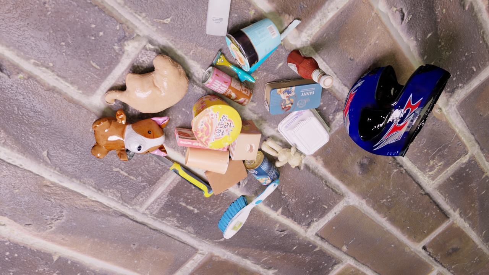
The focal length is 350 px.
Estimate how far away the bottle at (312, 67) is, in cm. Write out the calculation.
Edges: (289, 53), (331, 85)
Physical span parallel to the image plane ≈ 14.6 cm
Span in the image = √((331 − 289)² + (85 − 53)²) = 53 px
Distance from the camera = focal length × physical span ÷ span in the image = 350 × 14.6 ÷ 53 = 96.4 cm
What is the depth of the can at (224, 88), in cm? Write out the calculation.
Edges: (203, 73), (250, 99)
Physical span parallel to the image plane ≈ 15.3 cm
Span in the image = √((250 − 203)² + (99 − 73)²) = 54 px
Distance from the camera = focal length × physical span ÷ span in the image = 350 × 15.3 ÷ 54 = 99.2 cm
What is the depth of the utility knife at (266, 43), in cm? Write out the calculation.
Edges: (246, 71), (298, 19)
Physical span parallel to the image plane ≈ 21.1 cm
Span in the image = √((298 − 246)² + (71 − 19)²) = 74 px
Distance from the camera = focal length × physical span ÷ span in the image = 350 × 21.1 ÷ 74 = 99.8 cm
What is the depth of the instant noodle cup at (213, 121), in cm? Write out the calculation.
Edges: (214, 94), (214, 149)
Physical span parallel to the image plane ≈ 15.7 cm
Span in the image = 149 − 94 = 55 px
Distance from the camera = focal length × physical span ÷ span in the image = 350 × 15.7 ÷ 55 = 99.9 cm
